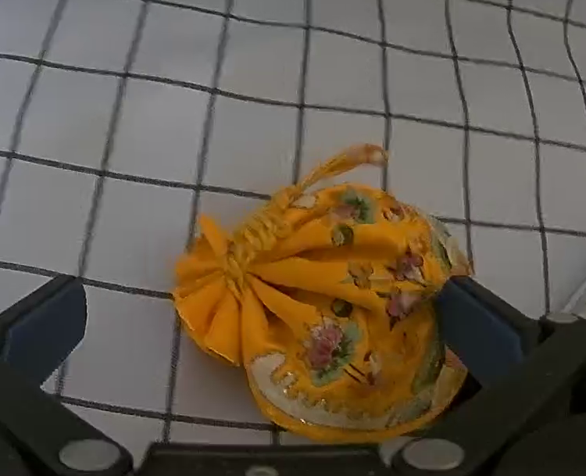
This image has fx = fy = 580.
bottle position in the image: Can't see any bottle
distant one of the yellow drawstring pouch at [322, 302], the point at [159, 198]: The point at [159, 198]
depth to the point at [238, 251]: 169 mm
